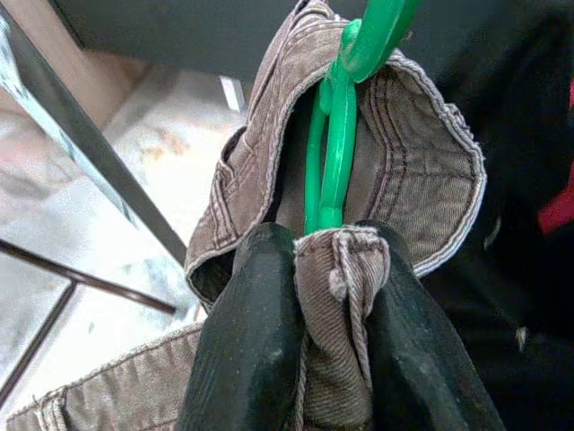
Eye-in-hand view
Next: depth of the spot at pixel 175,114 minus depth of the spot at pixel 100,146. Roughly is fine.
roughly 0.78m
What's the as-the-crow-flies distance from the spot at pixel 133,355 to the spot at pixel 100,146? Roughly is fine.
roughly 0.18m
The spot at pixel 114,159 and the spot at pixel 56,184: distance? Roughly is fine.
roughly 0.84m
distance from the spot at pixel 175,114 to the spot at pixel 67,236? Roughly is fine.
roughly 0.42m
By how much does the camera's distance to the spot at pixel 56,184 exceed its distance to the spot at pixel 251,208? Roughly is fine.
roughly 0.82m
Guess how far the spot at pixel 67,236 is from the lens. Roughly is fine.
roughly 0.87m
At what distance from the camera does the spot at pixel 133,355 appear? Roughly is fine.
roughly 0.11m
